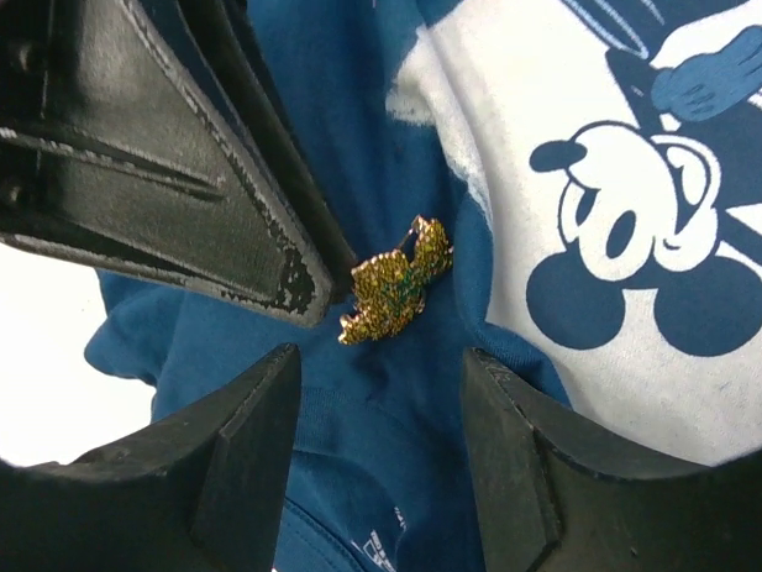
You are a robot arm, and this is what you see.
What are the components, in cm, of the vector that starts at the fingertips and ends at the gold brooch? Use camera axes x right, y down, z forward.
(0.4, -2.3, 1.8)
